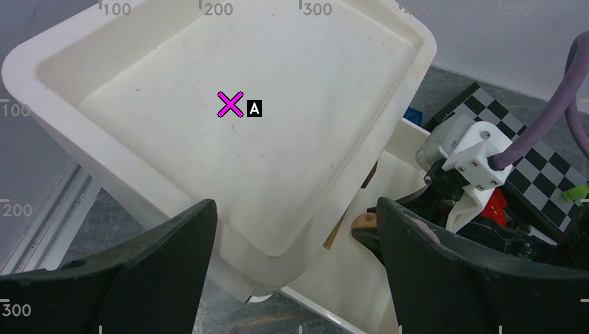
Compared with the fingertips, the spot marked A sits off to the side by 4.6 cm left.
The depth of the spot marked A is 21.2 cm.
